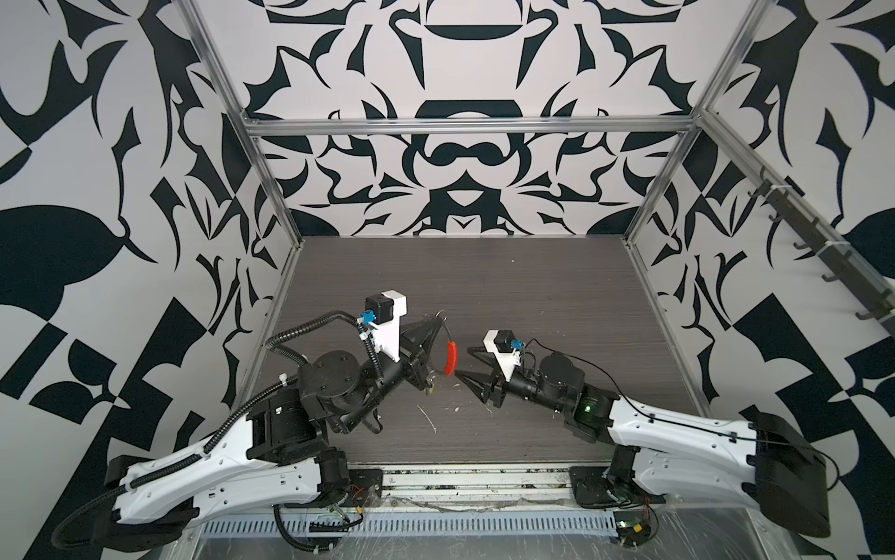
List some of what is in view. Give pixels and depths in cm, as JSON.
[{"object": "white slotted cable duct", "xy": [493, 521], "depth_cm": 71.9}, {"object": "green lit circuit board", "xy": [633, 528], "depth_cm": 71.0}, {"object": "aluminium base rail", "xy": [406, 484], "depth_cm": 76.3}, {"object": "aluminium horizontal frame bar", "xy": [503, 124], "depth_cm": 93.2}]
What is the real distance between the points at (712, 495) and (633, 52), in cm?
90.8
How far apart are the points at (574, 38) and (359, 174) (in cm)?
67.0
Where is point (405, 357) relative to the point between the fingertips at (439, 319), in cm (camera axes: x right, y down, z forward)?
-4.3, 4.0, -9.0
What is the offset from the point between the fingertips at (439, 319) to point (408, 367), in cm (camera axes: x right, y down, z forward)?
-4.0, 5.3, -8.5
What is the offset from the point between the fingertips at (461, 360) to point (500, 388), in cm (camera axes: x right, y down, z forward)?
6.4, 2.5, -8.9
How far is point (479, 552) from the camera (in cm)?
68.2
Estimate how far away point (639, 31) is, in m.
0.793
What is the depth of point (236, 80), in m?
0.879
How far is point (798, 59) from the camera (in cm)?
68.3
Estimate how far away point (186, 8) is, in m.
0.736
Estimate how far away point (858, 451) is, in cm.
58.0
